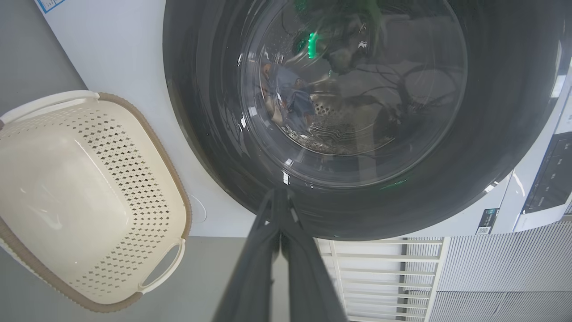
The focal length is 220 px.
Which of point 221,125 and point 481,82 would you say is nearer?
point 481,82

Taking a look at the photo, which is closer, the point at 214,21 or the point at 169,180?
the point at 214,21

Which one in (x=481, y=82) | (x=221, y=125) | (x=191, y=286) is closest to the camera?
(x=481, y=82)

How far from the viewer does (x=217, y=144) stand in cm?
34.3

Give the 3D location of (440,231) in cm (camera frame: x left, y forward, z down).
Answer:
(-28.0, 38.9, 13.7)

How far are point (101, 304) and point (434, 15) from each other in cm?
56.2

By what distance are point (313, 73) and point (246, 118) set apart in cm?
12.2

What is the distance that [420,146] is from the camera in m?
0.308

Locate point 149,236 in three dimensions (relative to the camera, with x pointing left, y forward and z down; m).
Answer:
(0.272, 0.428, 0.160)

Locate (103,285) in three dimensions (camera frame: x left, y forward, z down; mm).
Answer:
(290, 330, 205)

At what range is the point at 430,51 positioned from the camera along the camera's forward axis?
0.257 m

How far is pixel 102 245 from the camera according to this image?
0.400 metres

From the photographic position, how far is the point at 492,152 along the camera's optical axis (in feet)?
0.874

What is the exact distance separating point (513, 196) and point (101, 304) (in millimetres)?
619

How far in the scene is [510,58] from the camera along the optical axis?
0.729 feet

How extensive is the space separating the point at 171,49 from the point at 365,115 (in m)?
0.280

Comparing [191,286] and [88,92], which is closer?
[88,92]

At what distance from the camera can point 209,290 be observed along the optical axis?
2.142 ft

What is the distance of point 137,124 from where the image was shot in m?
0.366

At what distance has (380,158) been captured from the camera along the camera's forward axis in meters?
0.337

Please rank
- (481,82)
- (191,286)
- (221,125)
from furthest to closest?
1. (191,286)
2. (221,125)
3. (481,82)

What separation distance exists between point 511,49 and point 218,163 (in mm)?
398

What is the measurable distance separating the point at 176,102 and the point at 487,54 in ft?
1.297
